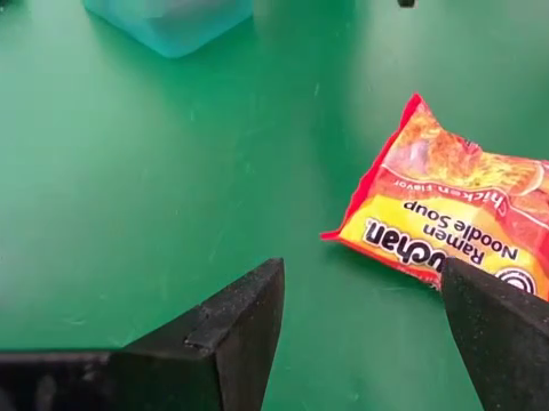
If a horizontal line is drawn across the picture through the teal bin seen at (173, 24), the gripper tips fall below it.
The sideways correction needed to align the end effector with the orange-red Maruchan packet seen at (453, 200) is 6 cm right.
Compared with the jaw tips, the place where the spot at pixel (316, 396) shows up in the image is lower.
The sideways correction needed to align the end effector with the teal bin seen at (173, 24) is 15 cm left.
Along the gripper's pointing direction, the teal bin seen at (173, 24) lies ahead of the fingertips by 26 cm.
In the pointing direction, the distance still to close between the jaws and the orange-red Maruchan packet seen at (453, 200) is 11 cm.
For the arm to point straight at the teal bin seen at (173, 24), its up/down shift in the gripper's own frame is 10 cm up.
